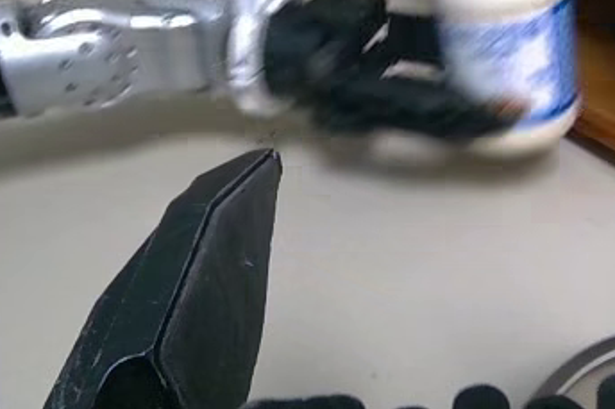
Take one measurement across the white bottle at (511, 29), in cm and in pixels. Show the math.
Actual size: about 5.5 cm
Edges: (440, 43), (574, 17)
Apparent size = sqrt((574 - 440)^2 + (43 - 17)^2) = 136 px
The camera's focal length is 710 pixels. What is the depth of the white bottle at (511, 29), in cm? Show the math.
Distance = focal length * actual size / apparent size = 710 * 5.5 / 136 = 28.7 cm
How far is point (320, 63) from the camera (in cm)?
29.0
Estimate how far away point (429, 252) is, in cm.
26.6
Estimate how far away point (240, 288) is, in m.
0.087
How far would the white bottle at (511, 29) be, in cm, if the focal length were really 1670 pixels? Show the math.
Distance = focal length * actual size / apparent size = 1670 * 5.5 / 136 = 67.5 cm
